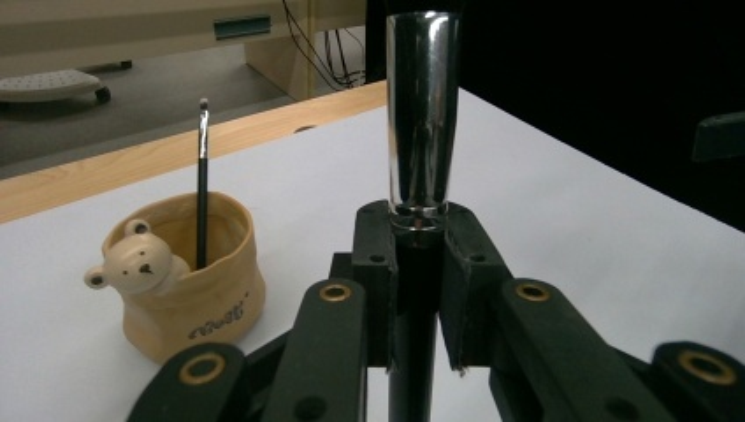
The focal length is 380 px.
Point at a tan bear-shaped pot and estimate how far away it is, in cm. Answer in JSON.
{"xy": [190, 308], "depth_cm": 20.3}
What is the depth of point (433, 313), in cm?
9.5
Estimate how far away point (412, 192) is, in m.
0.09
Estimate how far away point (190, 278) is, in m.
0.19
